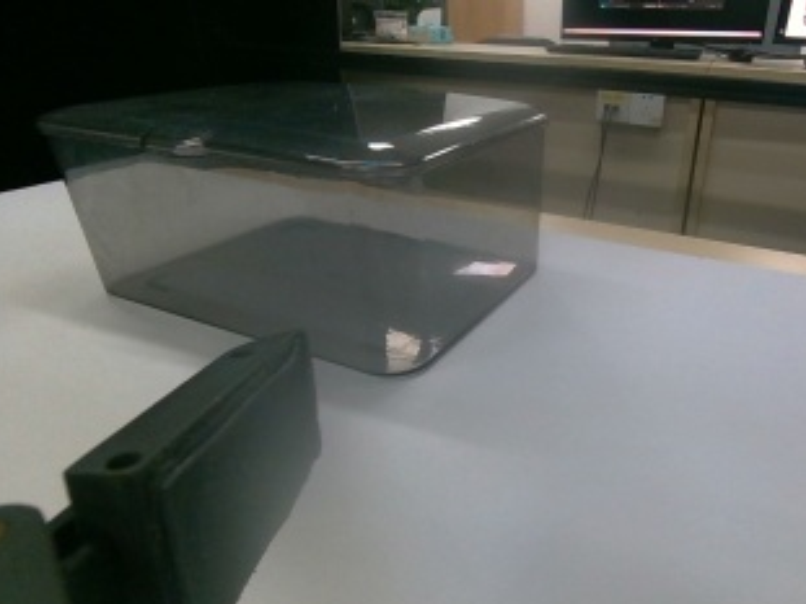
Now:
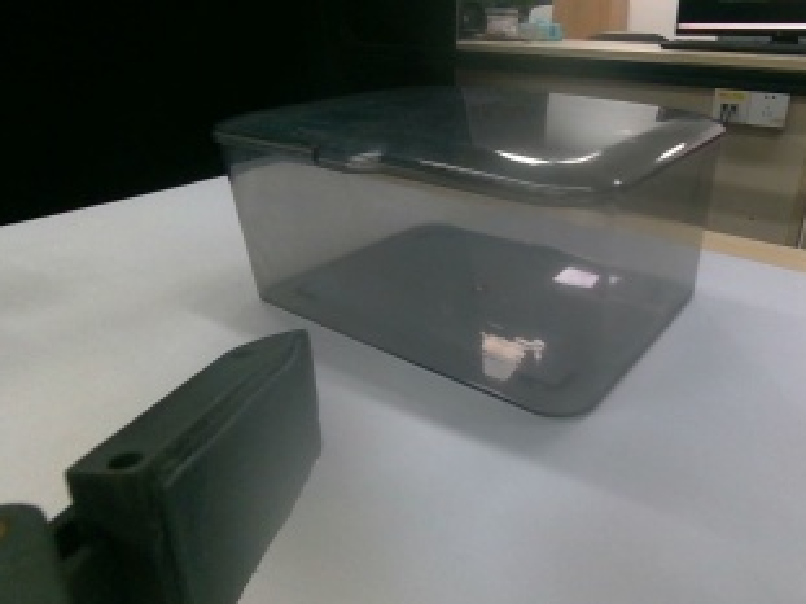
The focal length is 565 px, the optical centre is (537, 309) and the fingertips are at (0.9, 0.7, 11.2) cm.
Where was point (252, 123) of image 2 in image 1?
[81, 114]
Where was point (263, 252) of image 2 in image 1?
[106, 247]
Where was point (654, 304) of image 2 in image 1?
[490, 276]
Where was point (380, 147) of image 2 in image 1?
[206, 133]
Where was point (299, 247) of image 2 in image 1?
[142, 237]
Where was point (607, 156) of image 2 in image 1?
[421, 136]
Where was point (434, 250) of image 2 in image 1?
[291, 239]
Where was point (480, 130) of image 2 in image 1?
[310, 118]
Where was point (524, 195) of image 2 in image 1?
[340, 173]
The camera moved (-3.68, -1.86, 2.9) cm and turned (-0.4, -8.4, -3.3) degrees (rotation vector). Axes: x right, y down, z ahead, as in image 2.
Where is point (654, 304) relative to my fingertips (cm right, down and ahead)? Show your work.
Same point in image 1: (490, 276)
Lens distortion: small
With the camera's turn undone = (490, 276) rotated by (0.4, 8.4, 3.3) degrees = (575, 272)
Disparity in x = 575 - 654 = -79 px
Pixels from centre = 575 - 537 = 38 px
Depth = (focal length * move right - pixels from centre * move ahead) / disparity = (565 * (-3.68) - 38 * 2.9) / (-79) = (-2079.2 - 110.2) / (-79) = -2189.4 / (-79) = 27.7 cm
Right of the camera = (x - centre x) * depth / focal length = (654 - 537) * 27.7 / 565 = 5.7 cm
Down from the camera = (y - centre y) * depth / focal length = (304 - 309) * 27.7 / 565 = -0.2 cm
From the fingertips = (right, down, depth) - fingertips = (5.7, -0.2, 27.7) - (0.9, 0.7, 11.2) = (4.8, -0.9, 16.5) cm
Between the fingers? no
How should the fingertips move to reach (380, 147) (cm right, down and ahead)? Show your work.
Same point in image 1: (206, 133)
Lens distortion: small
With the camera's turn undone = (206, 133) rotated by (0.4, 8.4, 3.3) degrees = (318, 126)
Disparity in x = 318 - 380 = -62 px
Pixels from centre = 318 - 537 = -219 px
Depth = (focal length * move right - pixels from centre * move ahead) / disparity = (565 * (-3.68) - (-219) * 2.9) / (-62) = (-2079.2 - (-635.1)) / (-62) = -1444.1 / (-62) = 23.3 cm
Right of the camera = (x - centre x) * depth / focal length = (380 - 537) * 23.3 / 565 = -6.5 cm
Down from the camera = (y - centre y) * depth / focal length = (147 - 309) * 23.3 / 565 = -6.7 cm
From the fingertips = (right, down, depth) - fingertips = (-6.5, -6.7, 23.3) - (0.9, 0.7, 11.2) = (-7.4, -7.4, 12.1) cm
Between the fingers? no
